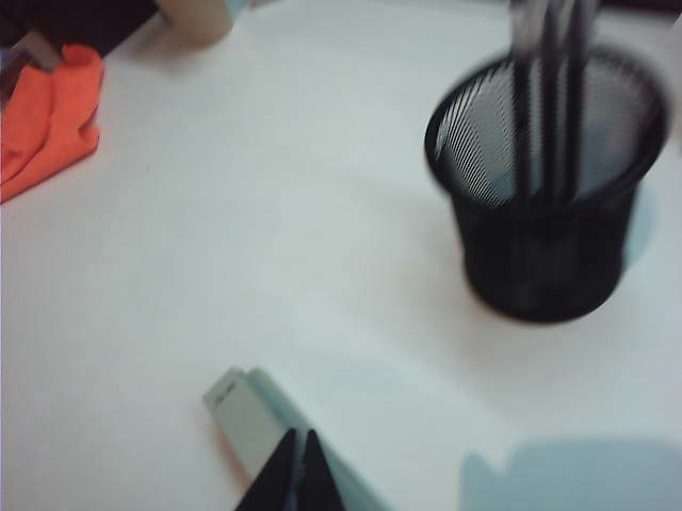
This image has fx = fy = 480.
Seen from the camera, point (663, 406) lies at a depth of 8.5 in.
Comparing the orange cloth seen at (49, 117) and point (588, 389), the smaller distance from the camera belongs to point (588, 389).
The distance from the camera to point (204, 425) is 11.5 in.
